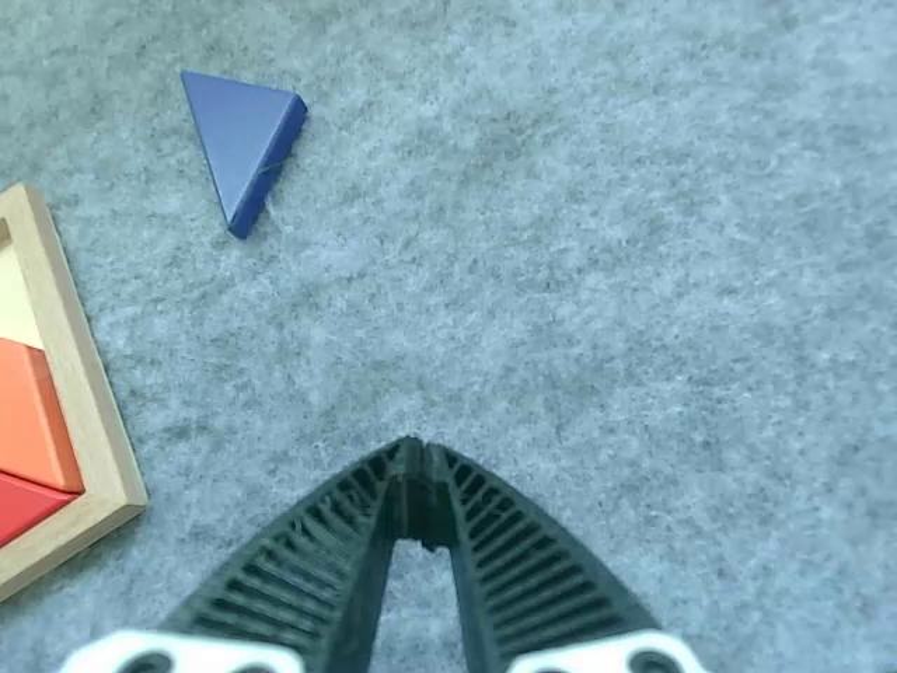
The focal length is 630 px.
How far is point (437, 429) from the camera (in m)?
0.157
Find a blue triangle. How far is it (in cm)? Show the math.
Position in the image: (247, 125)
Edges: (206, 157), (301, 127)
Apparent span = √((301 − 206)² + (157 − 127)²) = 100 px
True span ≈ 3.0 cm
Depth = focal length × true span / apparent span = 630 × 3.0 / 100 = 18.9 cm
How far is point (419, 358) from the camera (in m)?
0.164
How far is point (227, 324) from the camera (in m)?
0.182
